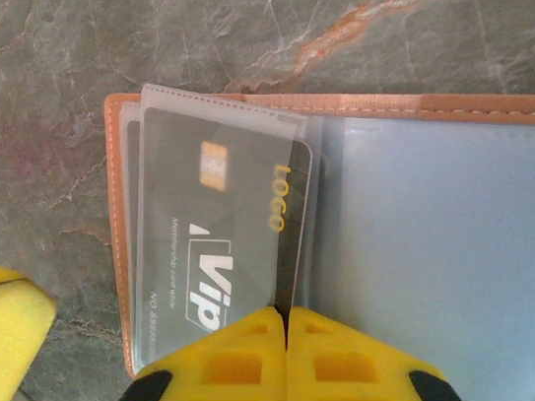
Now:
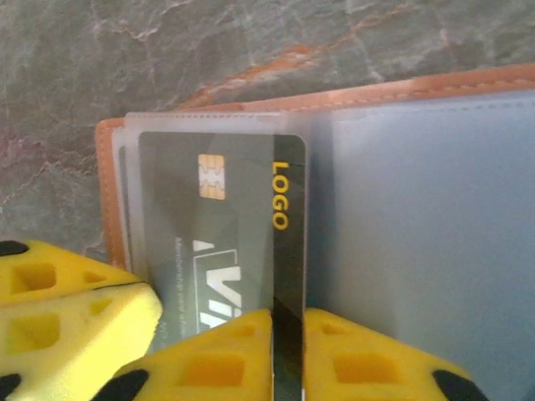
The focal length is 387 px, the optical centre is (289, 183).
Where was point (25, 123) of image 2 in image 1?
[94, 92]
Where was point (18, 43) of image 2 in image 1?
out of view
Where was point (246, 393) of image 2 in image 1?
on the gripper
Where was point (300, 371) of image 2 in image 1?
moved
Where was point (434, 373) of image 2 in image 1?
on the gripper
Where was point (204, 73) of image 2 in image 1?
out of view
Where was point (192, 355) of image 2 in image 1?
on the gripper
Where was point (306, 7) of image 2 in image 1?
out of view
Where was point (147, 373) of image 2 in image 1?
on the gripper
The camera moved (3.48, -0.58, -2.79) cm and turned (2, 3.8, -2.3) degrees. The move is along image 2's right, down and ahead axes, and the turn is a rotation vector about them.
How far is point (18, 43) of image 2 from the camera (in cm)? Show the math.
Match in image 1: out of view, so can't triangulate
Depth ~ 16.5 cm
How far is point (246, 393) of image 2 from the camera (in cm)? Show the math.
Match in image 1: it moves with the camera, so can't triangulate
Depth ~ 5.8 cm
